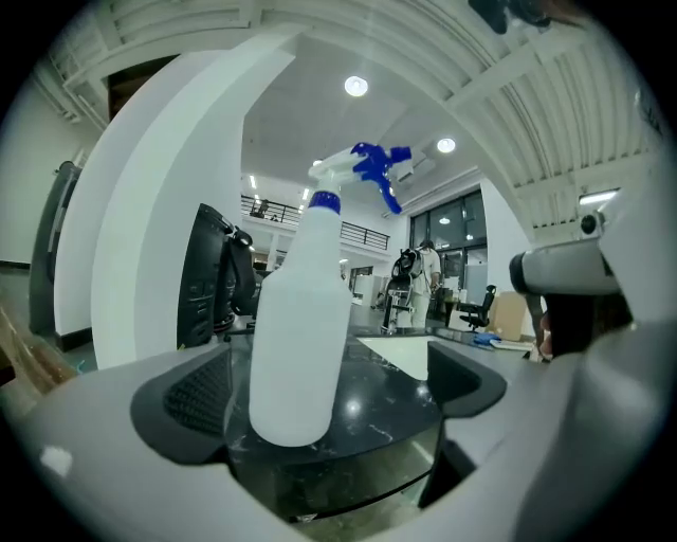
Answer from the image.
How far is the bottle from me, looking through this camera? Answer in a sentence.
Answer: I'd estimate 0.11 meters.
Estimate depth: point (x=366, y=216). Tell me briefly.
Answer: Maybe 6.61 meters.
Can you tell how far point (x=254, y=168) is from the camera? Answer in a sentence.
Answer: It's 5.32 meters away.
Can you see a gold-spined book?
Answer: no
